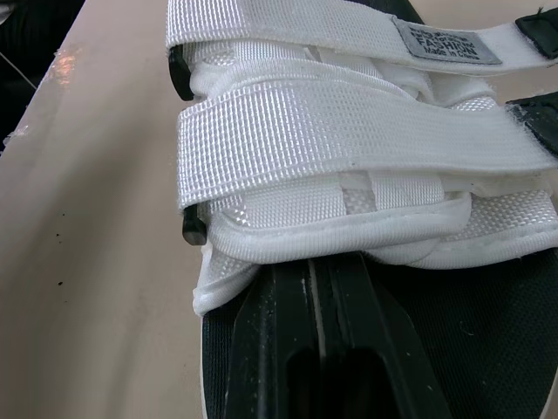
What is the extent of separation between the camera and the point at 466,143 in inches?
3.20

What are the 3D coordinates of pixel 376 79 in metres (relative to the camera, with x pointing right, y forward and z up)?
(0.026, 0.089, 0.034)

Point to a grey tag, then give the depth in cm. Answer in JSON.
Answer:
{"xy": [447, 41], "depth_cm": 11.1}

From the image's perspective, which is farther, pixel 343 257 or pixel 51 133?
pixel 51 133

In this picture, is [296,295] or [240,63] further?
[240,63]

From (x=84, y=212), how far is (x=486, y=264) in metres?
0.157

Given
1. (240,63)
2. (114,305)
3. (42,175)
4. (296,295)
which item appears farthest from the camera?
(42,175)

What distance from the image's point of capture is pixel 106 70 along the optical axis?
0.238 metres

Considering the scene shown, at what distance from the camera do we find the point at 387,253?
0.076m

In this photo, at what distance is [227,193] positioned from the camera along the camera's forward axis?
68 millimetres

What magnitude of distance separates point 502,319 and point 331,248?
0.051 m

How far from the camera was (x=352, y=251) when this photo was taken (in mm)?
69

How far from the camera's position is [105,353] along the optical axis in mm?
114

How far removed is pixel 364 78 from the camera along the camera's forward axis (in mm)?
87

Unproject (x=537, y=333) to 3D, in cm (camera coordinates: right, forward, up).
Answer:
(6.1, 7.9, -2.9)

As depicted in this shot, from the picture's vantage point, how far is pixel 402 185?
7.2 centimetres

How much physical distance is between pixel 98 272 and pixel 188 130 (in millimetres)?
86
